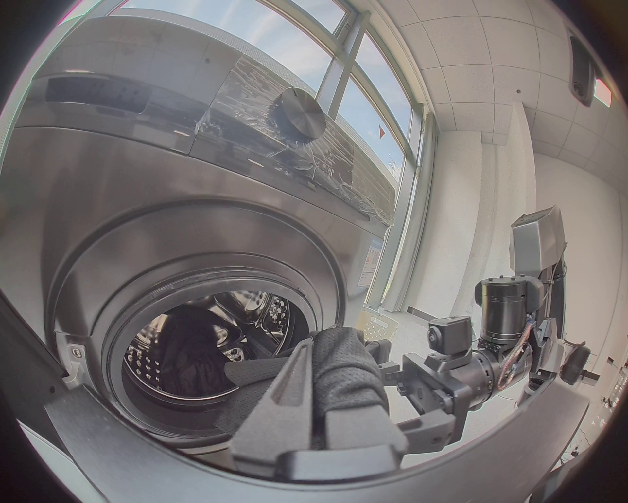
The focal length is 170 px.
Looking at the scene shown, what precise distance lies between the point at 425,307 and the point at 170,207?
2.525 metres

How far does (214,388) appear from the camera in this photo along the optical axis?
0.301 m

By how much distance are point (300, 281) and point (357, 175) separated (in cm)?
17.9

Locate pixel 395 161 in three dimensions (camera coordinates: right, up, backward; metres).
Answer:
(0.913, 1.002, -1.646)

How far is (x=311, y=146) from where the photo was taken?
16.9cm

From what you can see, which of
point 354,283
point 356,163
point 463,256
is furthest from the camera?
point 463,256

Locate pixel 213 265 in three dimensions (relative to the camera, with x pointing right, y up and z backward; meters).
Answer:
(-0.096, -0.014, -0.148)

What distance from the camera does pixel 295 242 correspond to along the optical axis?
206 millimetres

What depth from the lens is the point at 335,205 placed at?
22.5 cm

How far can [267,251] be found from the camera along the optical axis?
0.185m

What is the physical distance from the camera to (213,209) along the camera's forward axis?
13.1 cm

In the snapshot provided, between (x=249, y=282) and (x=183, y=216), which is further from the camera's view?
(x=249, y=282)

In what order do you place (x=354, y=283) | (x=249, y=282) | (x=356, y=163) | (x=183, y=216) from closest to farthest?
(x=183, y=216) → (x=249, y=282) → (x=356, y=163) → (x=354, y=283)

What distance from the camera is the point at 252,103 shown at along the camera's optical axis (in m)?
0.115

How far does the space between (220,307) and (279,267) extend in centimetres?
36.8

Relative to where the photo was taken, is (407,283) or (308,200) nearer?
(308,200)

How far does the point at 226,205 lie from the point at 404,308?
2471mm

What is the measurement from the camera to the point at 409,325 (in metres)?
1.684

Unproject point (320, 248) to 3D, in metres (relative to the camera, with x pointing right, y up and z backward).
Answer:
(0.009, 0.004, -0.234)

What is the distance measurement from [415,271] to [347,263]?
2182 millimetres

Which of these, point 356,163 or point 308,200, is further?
point 356,163

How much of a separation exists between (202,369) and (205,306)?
0.561 ft

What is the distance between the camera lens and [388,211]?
1.111ft
